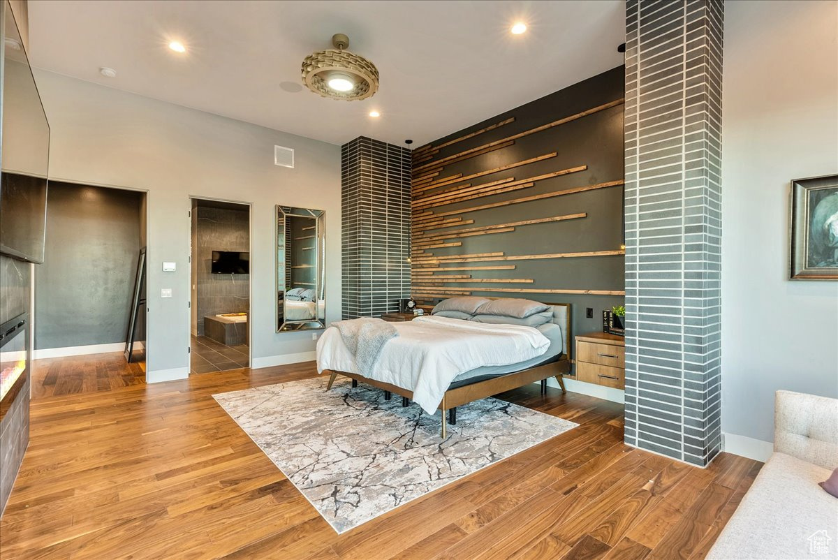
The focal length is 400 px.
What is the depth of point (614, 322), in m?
3.733
